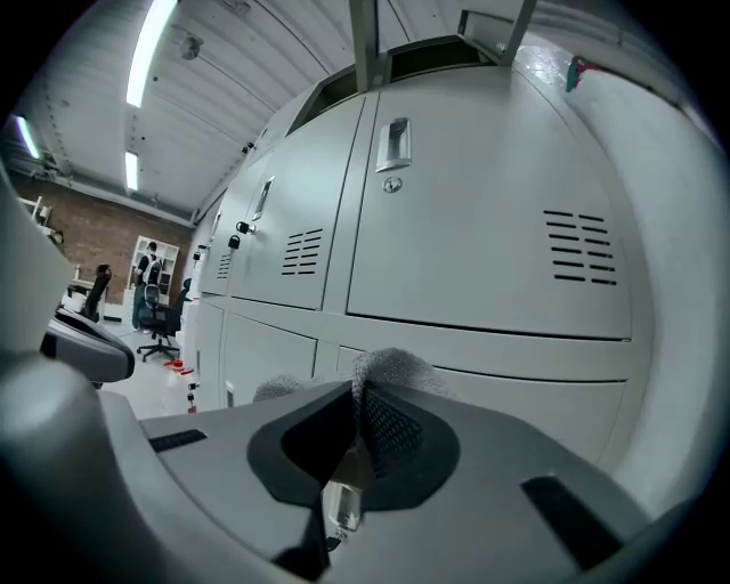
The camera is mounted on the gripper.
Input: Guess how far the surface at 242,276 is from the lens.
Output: 28.9 cm.
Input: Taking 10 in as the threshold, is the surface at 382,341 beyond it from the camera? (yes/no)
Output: No.
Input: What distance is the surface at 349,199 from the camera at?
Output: 19.1 cm.
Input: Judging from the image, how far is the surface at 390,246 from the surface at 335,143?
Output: 23.3 cm.
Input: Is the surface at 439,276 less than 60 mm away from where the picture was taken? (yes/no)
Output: No.
